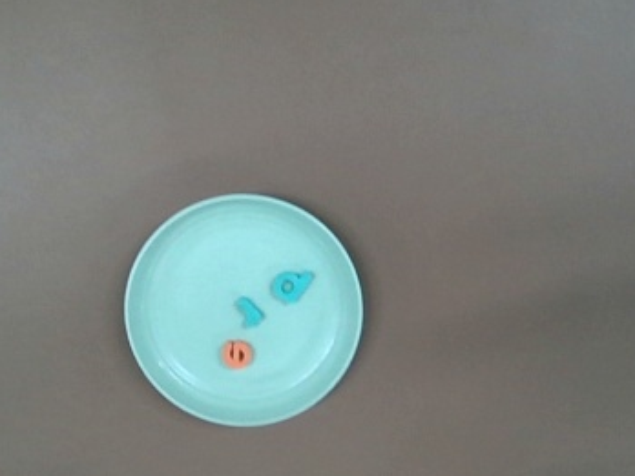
Can the hand, opened 16 inches, get around the blue plate seen at x=245, y=270?
=> Yes.
